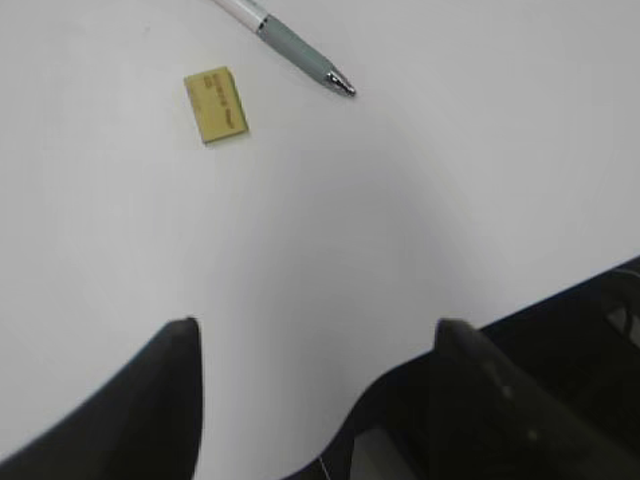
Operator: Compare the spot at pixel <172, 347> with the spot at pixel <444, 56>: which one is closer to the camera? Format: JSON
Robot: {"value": "spot at pixel <172, 347>"}
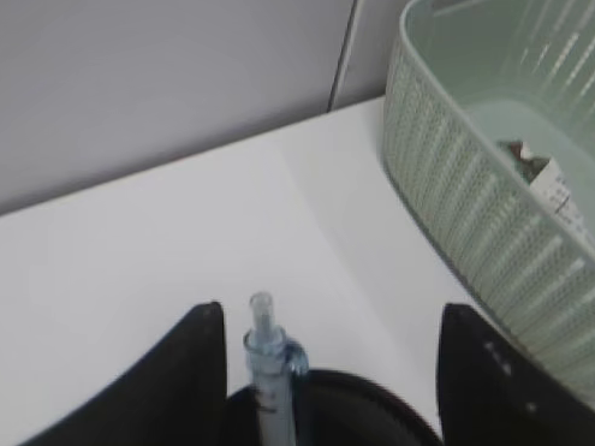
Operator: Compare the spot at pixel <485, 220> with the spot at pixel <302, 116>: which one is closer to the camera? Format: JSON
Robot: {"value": "spot at pixel <485, 220>"}
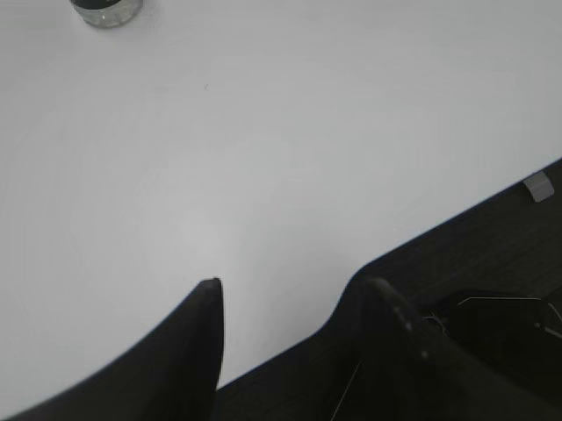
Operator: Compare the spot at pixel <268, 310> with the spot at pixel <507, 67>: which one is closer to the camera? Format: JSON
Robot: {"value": "spot at pixel <268, 310>"}
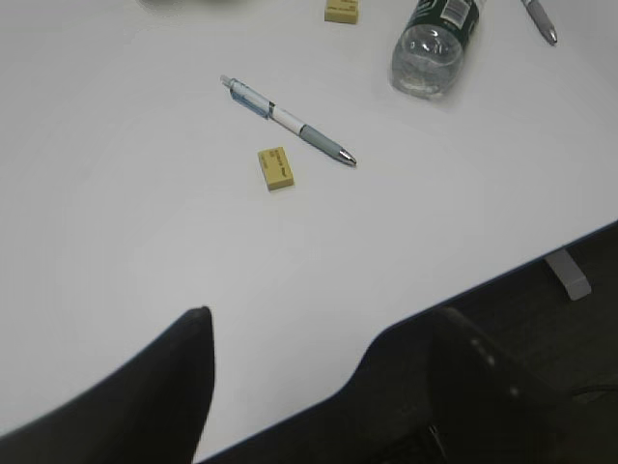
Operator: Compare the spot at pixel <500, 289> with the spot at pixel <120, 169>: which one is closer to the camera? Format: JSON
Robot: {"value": "spot at pixel <120, 169>"}
